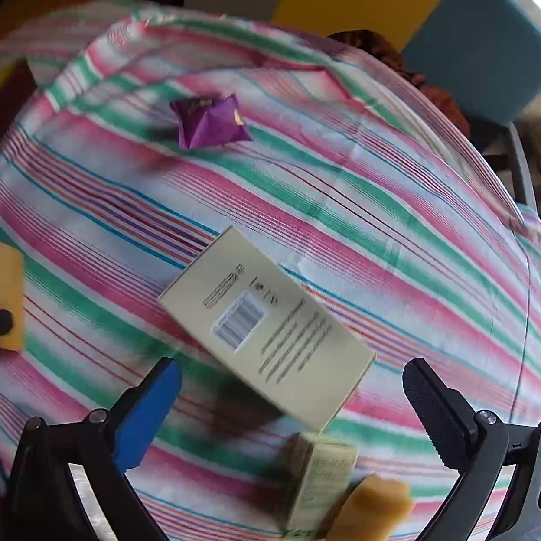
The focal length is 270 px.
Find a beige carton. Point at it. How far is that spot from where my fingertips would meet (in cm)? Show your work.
Where the fingertips would meet: at (293, 353), depth ≈ 12.9 cm
Beige carton: at (239, 305), depth ≈ 11.4 cm
Forward = object depth − fingertip depth = 11.4 − 12.9 = -1.5 cm
Right of the fingertips ≈ -2.4 cm
Down from the fingertips ≈ -2.6 cm
Distance = √(forward² + right² + down²) = √((-1.5)² + (-2.4)² + (-2.6)²) = 3.8 cm
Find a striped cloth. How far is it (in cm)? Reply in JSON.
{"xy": [354, 185], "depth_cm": 21.1}
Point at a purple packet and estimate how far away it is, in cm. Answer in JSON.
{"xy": [210, 121], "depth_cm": 15.4}
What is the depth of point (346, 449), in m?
0.130
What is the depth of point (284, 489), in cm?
13.8
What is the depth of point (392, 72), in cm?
22.6
